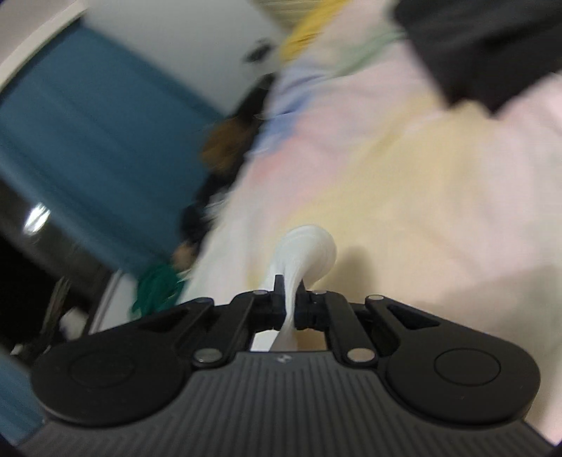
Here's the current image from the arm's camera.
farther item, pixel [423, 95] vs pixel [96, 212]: Pixel [96, 212]
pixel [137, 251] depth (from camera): 1.4 m
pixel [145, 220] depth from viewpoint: 1.5 m
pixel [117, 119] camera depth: 1.4 m
